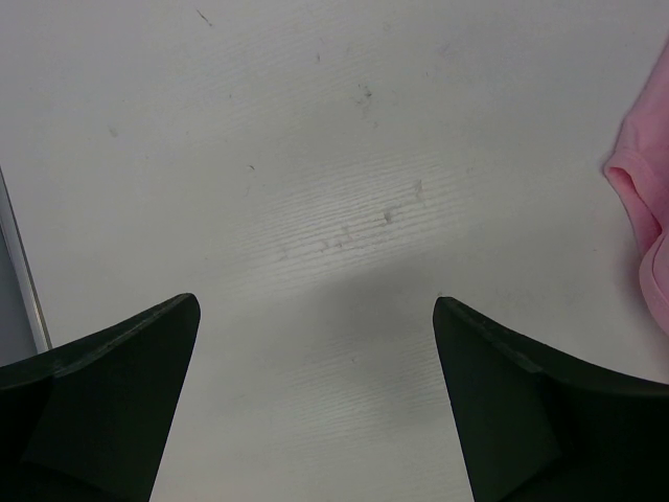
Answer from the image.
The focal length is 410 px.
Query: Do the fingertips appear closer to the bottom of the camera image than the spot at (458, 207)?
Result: yes
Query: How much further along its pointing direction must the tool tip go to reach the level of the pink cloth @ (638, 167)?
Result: 0.125 m
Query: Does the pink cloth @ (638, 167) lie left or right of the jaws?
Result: right
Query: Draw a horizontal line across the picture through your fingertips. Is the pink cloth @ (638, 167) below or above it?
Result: above
